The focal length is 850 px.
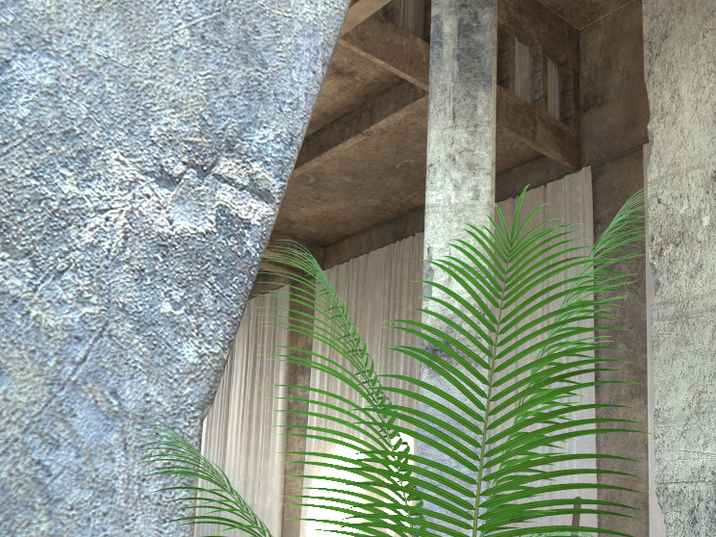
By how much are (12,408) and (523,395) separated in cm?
79

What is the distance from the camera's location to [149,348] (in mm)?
1303

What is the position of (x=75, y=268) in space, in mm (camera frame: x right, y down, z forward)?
(-422, -1, 1257)

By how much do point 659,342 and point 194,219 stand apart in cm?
298

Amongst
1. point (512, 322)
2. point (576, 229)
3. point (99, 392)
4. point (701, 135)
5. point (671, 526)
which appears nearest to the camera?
point (512, 322)

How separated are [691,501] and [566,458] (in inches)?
128

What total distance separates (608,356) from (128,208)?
13.6 meters

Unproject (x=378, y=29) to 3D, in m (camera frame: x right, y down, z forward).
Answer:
(0.28, -3.40, 12.91)

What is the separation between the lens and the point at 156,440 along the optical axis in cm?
127

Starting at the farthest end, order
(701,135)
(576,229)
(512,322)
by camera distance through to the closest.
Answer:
1. (576,229)
2. (701,135)
3. (512,322)

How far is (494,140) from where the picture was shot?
14.0ft

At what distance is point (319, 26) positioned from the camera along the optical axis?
1725 mm

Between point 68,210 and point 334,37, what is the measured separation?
0.71 meters

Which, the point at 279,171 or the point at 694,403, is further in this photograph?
the point at 694,403

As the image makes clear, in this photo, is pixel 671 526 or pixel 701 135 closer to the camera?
pixel 671 526

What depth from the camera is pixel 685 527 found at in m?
3.52

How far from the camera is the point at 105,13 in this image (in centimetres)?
141

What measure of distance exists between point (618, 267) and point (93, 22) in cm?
1387

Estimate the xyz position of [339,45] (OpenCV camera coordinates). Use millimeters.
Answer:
(-303, -3328, 13467)

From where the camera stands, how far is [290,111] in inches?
63.9

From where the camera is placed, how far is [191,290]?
1381mm

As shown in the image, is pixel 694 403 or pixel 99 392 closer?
pixel 99 392

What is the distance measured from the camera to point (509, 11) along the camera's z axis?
15.2m
